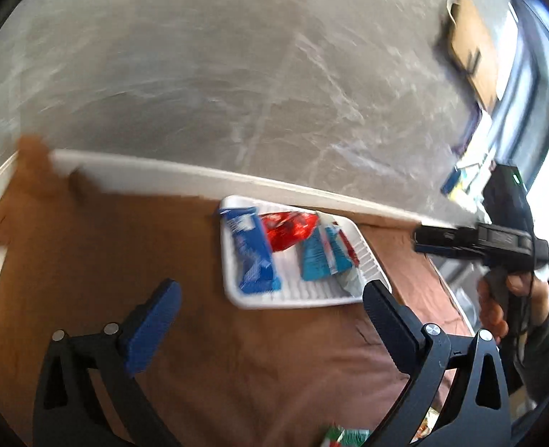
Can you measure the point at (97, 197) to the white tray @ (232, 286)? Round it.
24 centimeters
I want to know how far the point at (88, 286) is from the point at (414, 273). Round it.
59 centimeters
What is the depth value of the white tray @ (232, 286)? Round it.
23 centimeters
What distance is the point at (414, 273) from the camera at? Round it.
43 centimeters
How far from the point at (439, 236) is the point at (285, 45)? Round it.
29 centimeters
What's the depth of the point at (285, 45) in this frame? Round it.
23 centimeters
